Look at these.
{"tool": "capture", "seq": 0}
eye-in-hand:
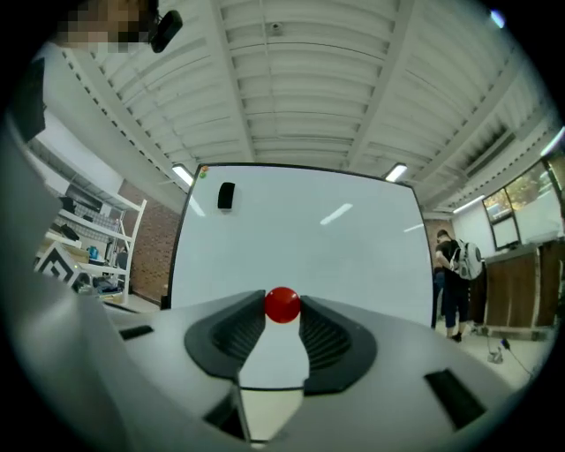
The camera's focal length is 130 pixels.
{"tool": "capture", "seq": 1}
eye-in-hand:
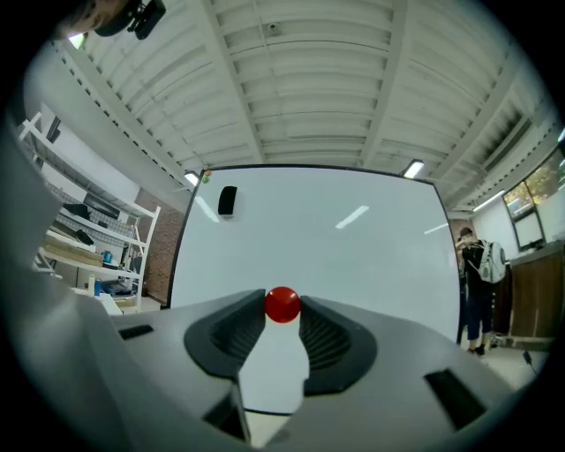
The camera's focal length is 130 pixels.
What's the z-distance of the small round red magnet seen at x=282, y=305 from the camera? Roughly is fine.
10 centimetres from the camera.

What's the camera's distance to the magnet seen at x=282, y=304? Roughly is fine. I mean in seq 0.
Somewhere near 10 centimetres.

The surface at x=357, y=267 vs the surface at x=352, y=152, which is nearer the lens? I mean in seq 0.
The surface at x=357, y=267 is the nearer one.

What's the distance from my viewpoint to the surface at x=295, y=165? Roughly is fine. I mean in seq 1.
Looks like 52 centimetres.

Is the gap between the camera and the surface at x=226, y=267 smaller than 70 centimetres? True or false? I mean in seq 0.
true

